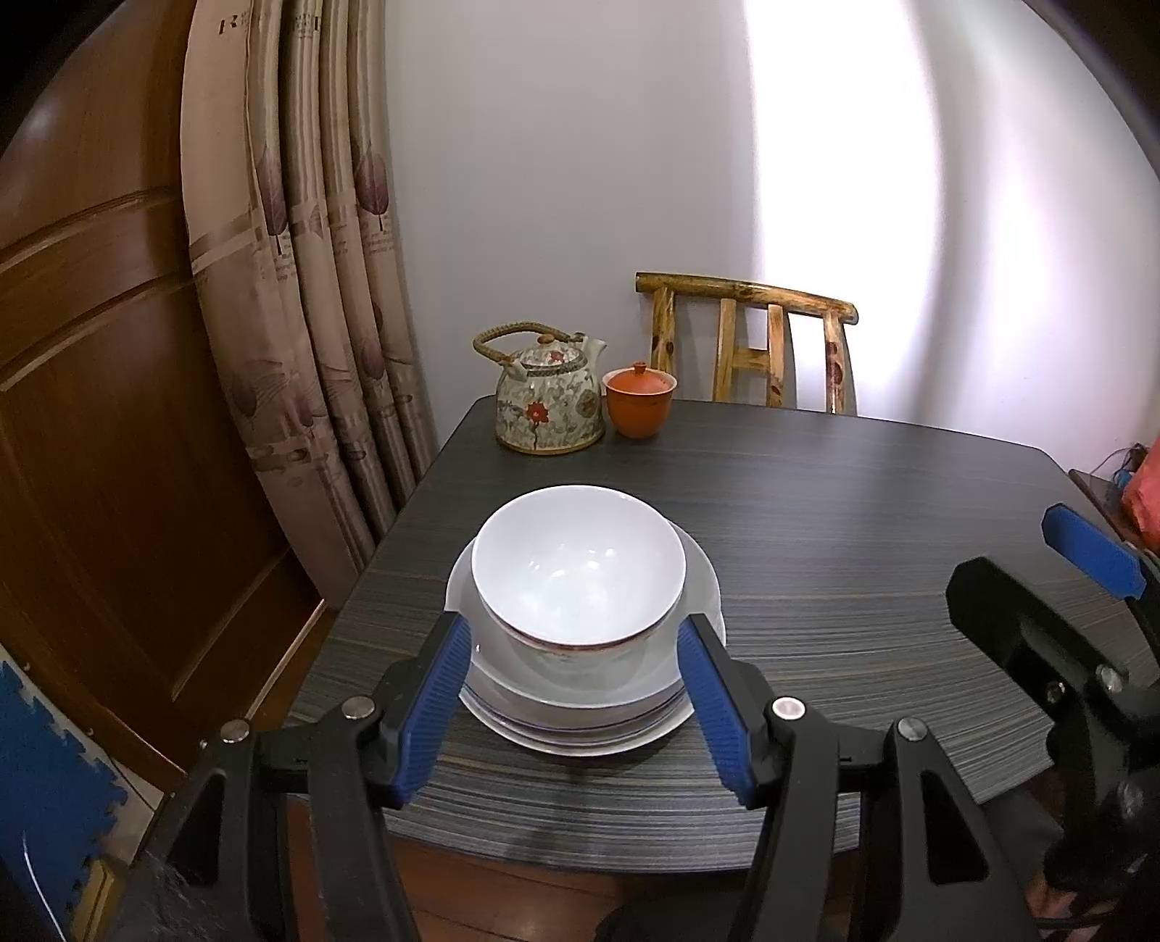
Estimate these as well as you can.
Locate the wider bowl and estimate the distance from the camera (cm). If something is missing from the image, reply "none". <507, 669>, 22 cm
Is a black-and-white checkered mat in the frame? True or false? false
Do you know how wide the orange lidded cup is? If something is missing from the image, reply "none". approx. 8 cm
Give the pixel coordinates of a dark table. If something is missing from the image, reply "none". <833, 550>
Does the photo show a curtain? True or false? true
